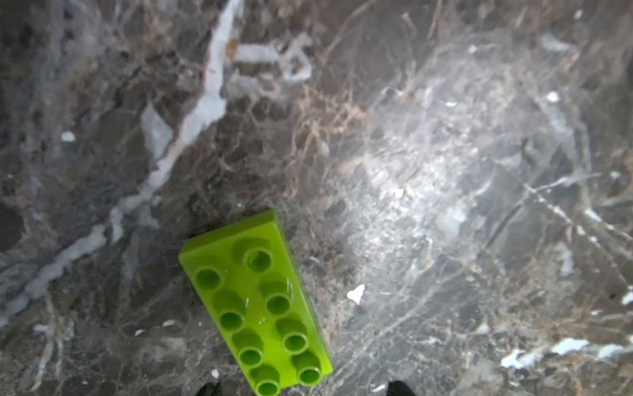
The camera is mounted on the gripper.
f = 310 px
I want to know how far the loose lime green brick near x=254, y=302 is from the camera. Give it in inches. Just the number.
Answer:
3.9
How far is the spot at x=252, y=258 from me, looking through this camera in inches? Just the number.
Answer:
3.6
Which of the spot at x=483, y=385 and the spot at x=97, y=132 is at the greater distance from the camera?
Answer:
spot at x=483, y=385
depth from camera for the spot at x=327, y=8
Give it in inches. Just the number.
Answer:
3.2
Out of the spot at x=580, y=48 and the spot at x=340, y=318, which is closer in?
Answer:
spot at x=580, y=48
The spot at x=53, y=322 — depth in inches? Just the number.
Answer:
4.1
